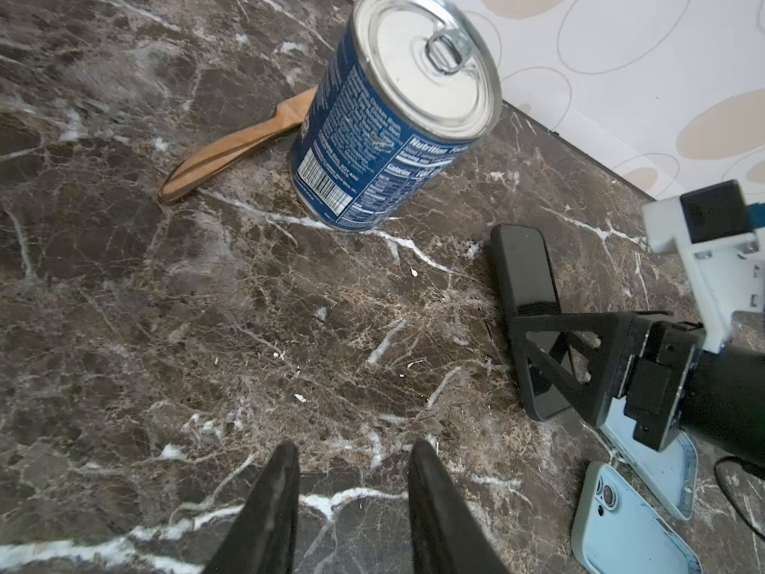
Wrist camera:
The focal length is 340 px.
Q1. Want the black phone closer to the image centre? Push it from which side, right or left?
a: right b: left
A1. a

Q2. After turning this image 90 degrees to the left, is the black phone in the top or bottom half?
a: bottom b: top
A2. b

